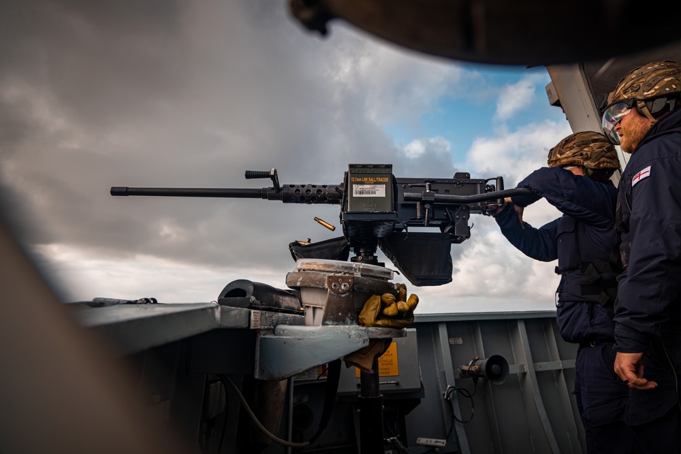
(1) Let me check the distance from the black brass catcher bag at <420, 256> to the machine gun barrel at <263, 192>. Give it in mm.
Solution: Around 844 mm, point to point.
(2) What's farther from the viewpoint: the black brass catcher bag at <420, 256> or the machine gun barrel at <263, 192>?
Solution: It would be the machine gun barrel.
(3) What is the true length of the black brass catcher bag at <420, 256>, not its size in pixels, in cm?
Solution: Estimated 32 cm.
